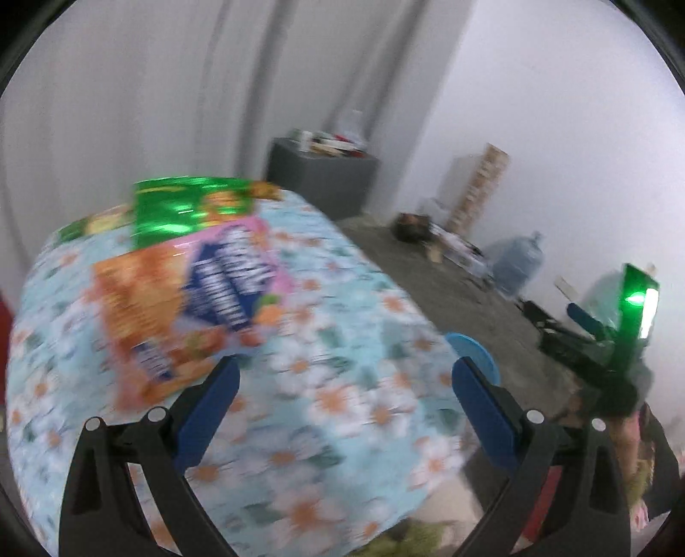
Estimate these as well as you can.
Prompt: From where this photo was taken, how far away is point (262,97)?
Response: Close to 0.927 m.

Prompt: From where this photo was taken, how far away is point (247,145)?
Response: Close to 1.086 m.

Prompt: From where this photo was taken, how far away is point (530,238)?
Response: Close to 1.427 m.

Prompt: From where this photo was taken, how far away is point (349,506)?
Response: Close to 0.167 m.

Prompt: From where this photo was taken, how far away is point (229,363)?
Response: Close to 0.098 m.

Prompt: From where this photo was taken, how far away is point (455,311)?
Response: Close to 1.270 m.

